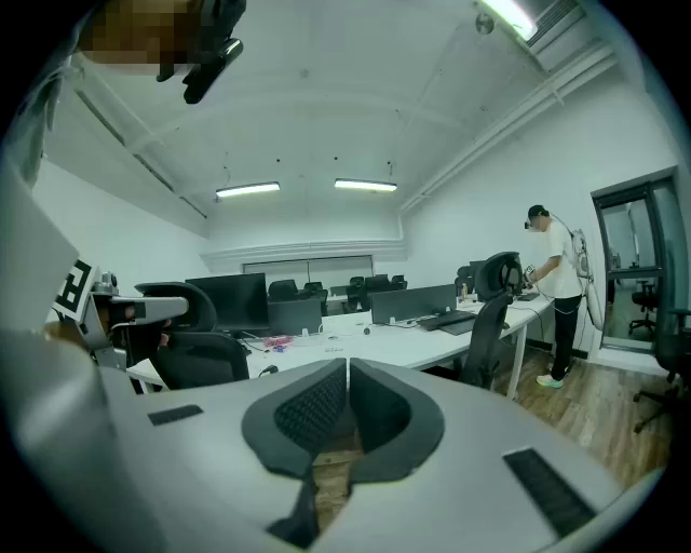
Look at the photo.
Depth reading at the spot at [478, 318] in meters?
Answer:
0.39
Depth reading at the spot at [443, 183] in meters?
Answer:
2.71
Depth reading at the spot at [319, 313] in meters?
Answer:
1.12
